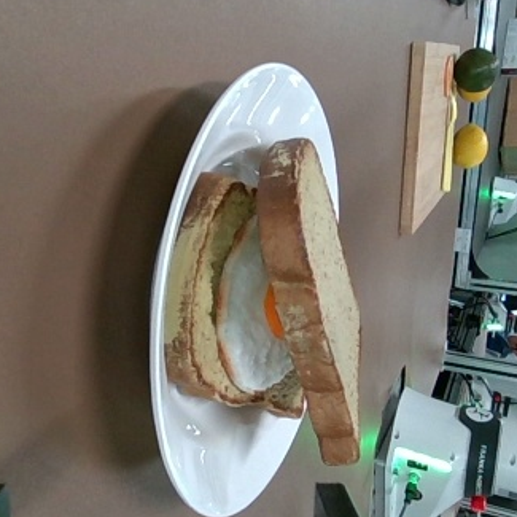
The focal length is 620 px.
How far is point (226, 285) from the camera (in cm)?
28.3
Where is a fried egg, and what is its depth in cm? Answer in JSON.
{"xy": [250, 336], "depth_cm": 29.6}
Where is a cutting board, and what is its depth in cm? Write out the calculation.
Location: (423, 193)
Opposite edges: (423, 220), (435, 43)
Apparent size = √((435 - 423)² + (220 - 43)²) = 177 px
Real size ≈ 23.2 cm
Depth = focal length × real size / apparent size = 620 × 23.2 / 177 = 81.3 cm
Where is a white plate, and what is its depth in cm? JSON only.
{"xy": [221, 452], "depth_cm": 31.5}
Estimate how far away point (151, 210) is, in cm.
26.6
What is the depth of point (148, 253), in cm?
26.7
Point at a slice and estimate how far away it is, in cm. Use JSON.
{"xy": [317, 306], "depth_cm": 26.0}
